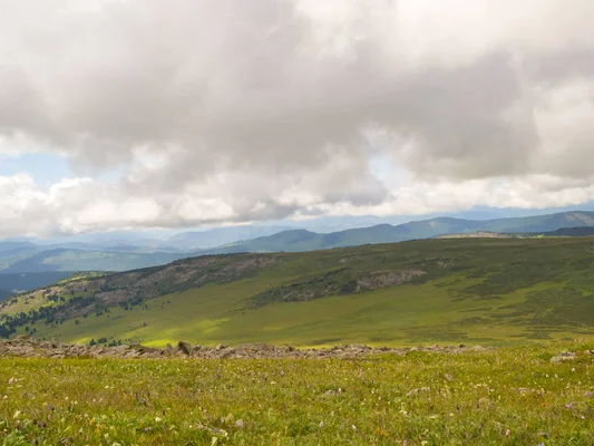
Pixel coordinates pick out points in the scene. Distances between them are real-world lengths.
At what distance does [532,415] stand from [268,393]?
784 centimetres

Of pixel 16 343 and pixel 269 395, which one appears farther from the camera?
pixel 16 343

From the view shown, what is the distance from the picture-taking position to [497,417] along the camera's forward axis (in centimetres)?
863

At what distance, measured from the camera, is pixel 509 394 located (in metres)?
12.2

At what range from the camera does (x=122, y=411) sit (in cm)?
943

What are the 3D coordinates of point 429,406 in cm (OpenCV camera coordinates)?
(351, 486, 1069)

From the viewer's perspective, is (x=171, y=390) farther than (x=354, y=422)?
Yes

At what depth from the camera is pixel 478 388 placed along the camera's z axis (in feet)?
44.7

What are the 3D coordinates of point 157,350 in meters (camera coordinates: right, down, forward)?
(-11.25, 10.35, 32.85)

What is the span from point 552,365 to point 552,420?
10874mm

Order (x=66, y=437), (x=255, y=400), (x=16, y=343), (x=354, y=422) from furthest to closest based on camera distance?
1. (x=16, y=343)
2. (x=255, y=400)
3. (x=354, y=422)
4. (x=66, y=437)

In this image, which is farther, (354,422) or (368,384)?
(368,384)

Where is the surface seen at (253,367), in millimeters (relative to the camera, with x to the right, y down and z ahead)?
(-2221, 7419, 20780)

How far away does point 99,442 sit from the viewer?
22.2 ft

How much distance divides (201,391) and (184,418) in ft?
17.7

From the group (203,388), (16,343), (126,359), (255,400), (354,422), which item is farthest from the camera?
(16,343)

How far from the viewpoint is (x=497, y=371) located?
17.4 metres

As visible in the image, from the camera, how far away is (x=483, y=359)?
2203cm

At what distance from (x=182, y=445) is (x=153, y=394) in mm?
6141

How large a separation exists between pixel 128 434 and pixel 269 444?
258 cm

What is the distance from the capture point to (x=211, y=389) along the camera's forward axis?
14391mm

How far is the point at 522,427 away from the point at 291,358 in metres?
19.9

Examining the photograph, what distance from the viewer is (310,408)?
1081cm
